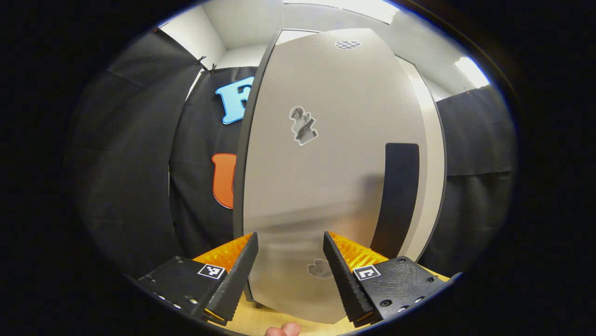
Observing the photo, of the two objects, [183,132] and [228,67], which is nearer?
[183,132]

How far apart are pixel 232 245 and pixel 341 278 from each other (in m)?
0.10

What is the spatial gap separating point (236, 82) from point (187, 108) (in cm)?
37.1

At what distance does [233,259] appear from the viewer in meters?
0.09

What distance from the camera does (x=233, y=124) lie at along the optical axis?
743 mm

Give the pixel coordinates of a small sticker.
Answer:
(302, 125)

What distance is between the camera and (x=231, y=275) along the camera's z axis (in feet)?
0.21

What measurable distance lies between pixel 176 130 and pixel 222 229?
2.127 feet

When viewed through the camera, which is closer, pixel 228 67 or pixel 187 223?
pixel 187 223

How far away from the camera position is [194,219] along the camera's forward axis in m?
0.59

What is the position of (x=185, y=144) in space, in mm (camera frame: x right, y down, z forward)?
(-586, -148, 607)

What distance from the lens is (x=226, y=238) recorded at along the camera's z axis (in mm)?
613

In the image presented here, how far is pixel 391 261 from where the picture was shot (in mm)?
67

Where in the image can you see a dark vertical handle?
(396,196)

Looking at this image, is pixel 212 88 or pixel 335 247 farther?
pixel 212 88

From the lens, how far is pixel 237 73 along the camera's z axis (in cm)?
80.3

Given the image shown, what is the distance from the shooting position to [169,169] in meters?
0.55

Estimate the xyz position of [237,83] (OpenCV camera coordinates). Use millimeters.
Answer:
(-389, -639, 764)

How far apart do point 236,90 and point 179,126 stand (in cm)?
42.7
